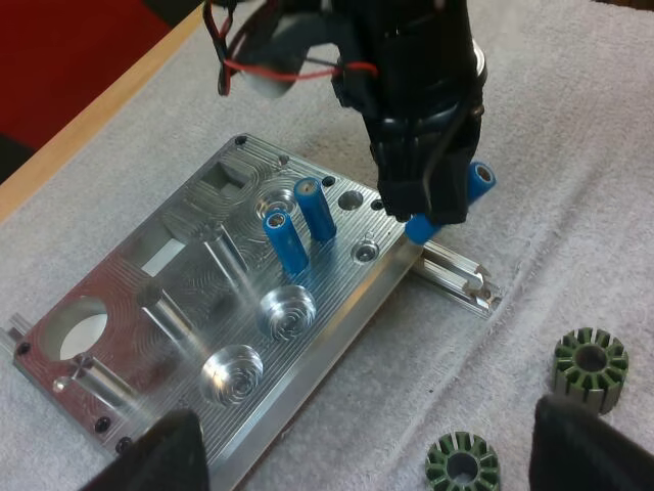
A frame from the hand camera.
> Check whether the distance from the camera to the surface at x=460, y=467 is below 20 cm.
no
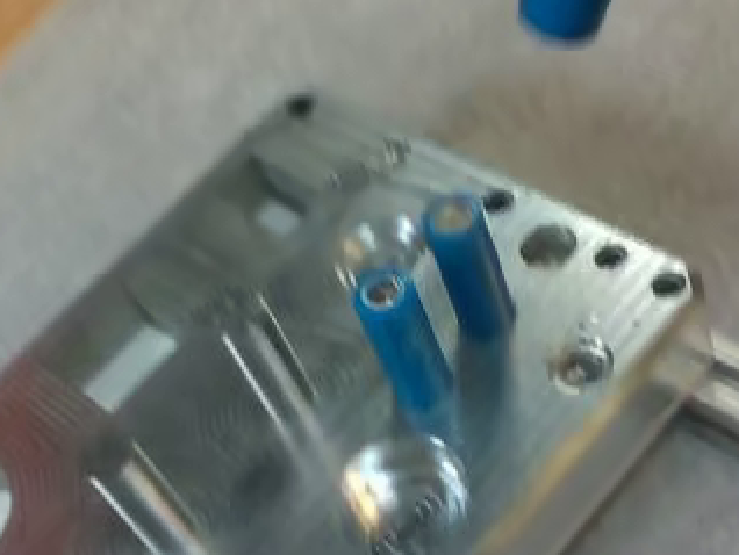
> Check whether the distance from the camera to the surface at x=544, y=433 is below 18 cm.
no
